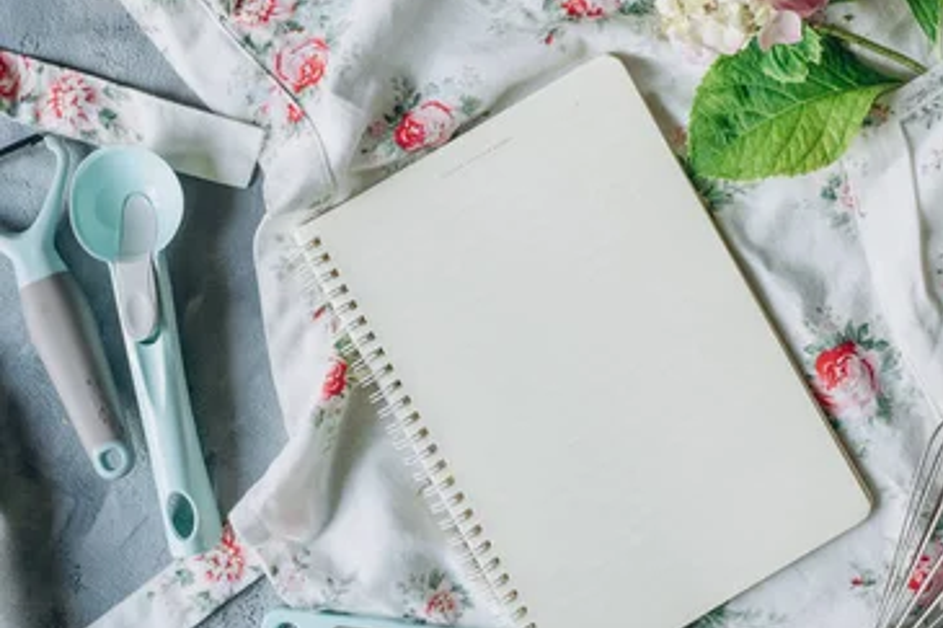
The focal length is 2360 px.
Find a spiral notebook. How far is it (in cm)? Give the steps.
Position in the image: (582, 373)
Edges: (458, 140), (711, 606)
Span in pixels = sqrt((711 - 458)^2 + (606 - 140)^2) = 530 px
Real span: about 21.8 cm
Distance from the camera = focal length * real span / span in pixels = 2360 * 21.8 / 530 = 97.1 cm
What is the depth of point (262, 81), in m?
0.987
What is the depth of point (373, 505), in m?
0.975
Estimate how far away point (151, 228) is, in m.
0.980
